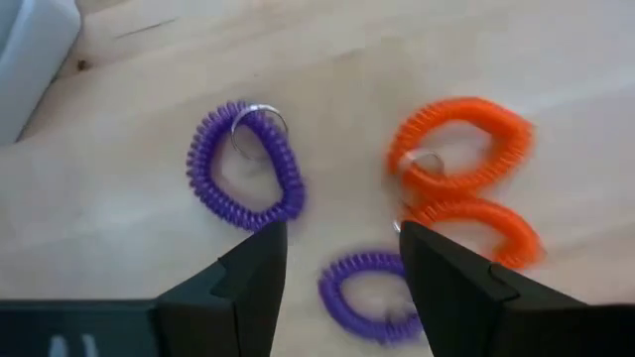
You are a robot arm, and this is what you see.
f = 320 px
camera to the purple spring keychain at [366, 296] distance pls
About 0.160 m.

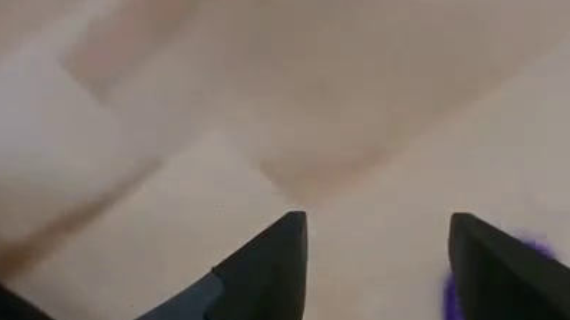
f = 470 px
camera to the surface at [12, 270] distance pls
About 0.197 m.

